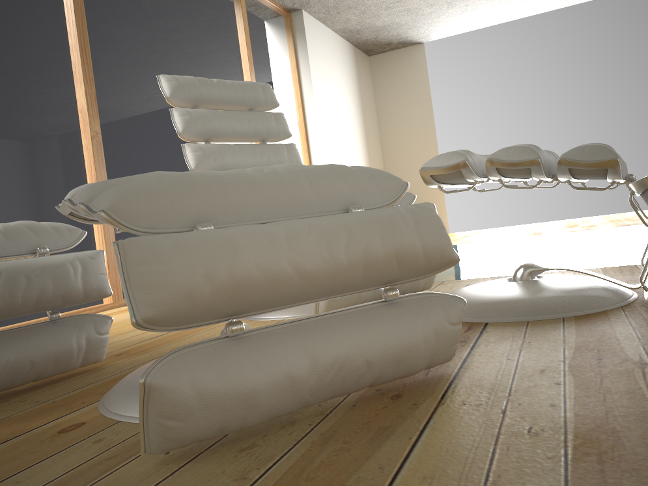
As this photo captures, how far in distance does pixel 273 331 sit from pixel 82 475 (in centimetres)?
31

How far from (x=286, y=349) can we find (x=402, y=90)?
7.03 m

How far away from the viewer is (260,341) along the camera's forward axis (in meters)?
0.82

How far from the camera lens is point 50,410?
112 cm

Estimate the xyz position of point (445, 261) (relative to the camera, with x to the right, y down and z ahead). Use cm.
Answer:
(21, 3, 99)

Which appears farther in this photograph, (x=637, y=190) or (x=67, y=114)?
(x=67, y=114)

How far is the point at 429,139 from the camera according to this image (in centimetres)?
735

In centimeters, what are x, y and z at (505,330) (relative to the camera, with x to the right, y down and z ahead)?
(40, 19, 130)

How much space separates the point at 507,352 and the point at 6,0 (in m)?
2.78

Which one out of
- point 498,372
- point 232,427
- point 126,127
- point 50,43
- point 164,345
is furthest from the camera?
point 126,127

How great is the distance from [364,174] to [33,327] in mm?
862

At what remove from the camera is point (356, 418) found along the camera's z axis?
0.84 meters

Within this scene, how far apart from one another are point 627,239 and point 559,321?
2184 millimetres

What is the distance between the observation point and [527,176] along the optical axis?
4.59 ft

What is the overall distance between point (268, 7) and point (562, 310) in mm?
4693

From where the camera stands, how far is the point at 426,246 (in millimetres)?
952

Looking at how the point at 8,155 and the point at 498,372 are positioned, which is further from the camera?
the point at 8,155

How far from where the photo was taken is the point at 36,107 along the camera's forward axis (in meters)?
2.79

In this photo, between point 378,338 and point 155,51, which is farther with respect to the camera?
point 155,51

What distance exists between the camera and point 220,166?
87.6 inches

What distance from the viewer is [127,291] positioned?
0.74 m

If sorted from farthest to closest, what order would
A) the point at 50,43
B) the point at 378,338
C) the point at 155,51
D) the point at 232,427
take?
1. the point at 155,51
2. the point at 50,43
3. the point at 378,338
4. the point at 232,427

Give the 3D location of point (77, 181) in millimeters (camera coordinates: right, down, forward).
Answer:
(-1277, -317, 2972)
